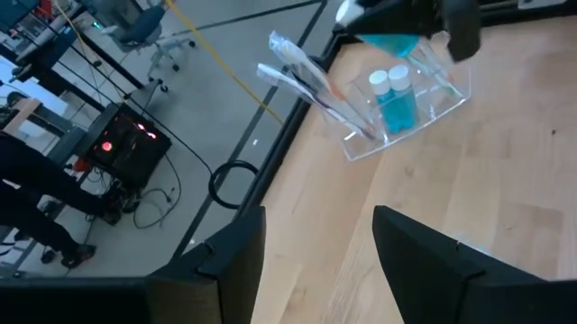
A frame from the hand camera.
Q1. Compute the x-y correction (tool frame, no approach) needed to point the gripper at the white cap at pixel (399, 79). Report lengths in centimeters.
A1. Right by 11.6cm; up by 3.3cm.

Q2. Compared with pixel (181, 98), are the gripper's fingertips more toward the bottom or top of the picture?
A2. Bottom.

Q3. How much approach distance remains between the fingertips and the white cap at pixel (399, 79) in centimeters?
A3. 25.7cm.

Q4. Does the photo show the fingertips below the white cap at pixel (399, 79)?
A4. Yes.

